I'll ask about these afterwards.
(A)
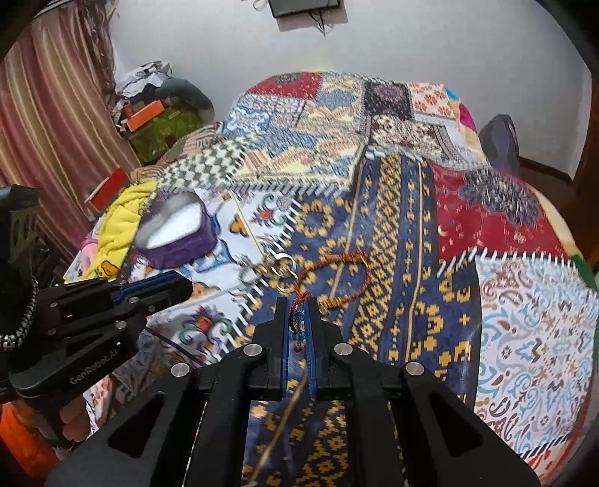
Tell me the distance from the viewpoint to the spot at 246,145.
about 331 mm

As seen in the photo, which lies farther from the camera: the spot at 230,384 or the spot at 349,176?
the spot at 349,176

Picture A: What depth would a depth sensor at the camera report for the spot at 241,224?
about 257 mm

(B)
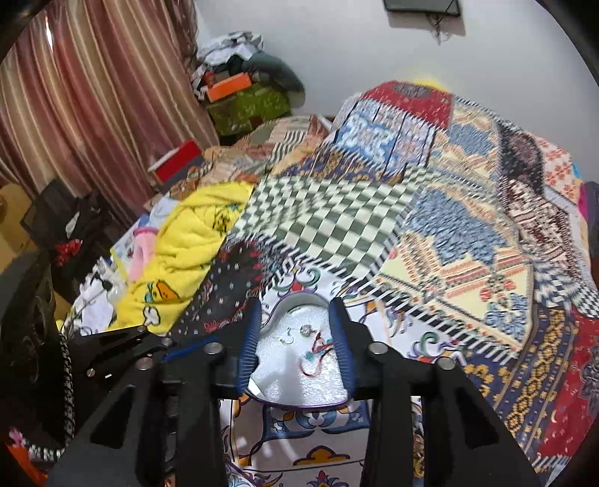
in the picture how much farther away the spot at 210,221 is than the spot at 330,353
about 278 mm

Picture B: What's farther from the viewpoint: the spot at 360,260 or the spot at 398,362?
the spot at 360,260

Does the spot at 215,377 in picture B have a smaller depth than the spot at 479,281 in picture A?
yes

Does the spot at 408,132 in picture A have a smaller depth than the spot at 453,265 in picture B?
no

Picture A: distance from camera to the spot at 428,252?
about 182 mm

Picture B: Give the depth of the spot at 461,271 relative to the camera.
about 172 mm

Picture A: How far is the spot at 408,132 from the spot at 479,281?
about 477 mm

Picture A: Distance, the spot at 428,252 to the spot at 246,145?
about 294 mm

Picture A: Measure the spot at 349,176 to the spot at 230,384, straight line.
about 231 mm

